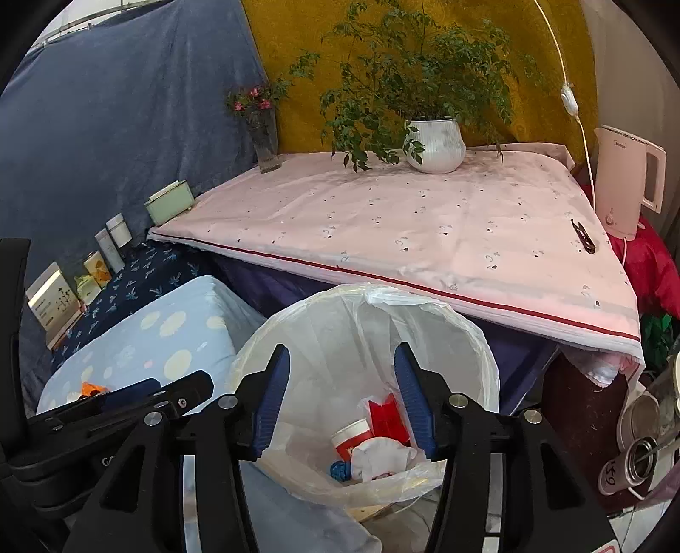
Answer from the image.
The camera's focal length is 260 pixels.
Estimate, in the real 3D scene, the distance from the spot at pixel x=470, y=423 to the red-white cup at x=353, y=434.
around 36.7 centimeters
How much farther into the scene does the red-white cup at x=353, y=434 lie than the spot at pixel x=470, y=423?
around 30.9 centimeters
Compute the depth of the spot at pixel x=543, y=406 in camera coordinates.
around 41.4 centimeters
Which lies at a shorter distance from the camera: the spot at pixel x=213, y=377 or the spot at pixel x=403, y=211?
the spot at pixel x=213, y=377
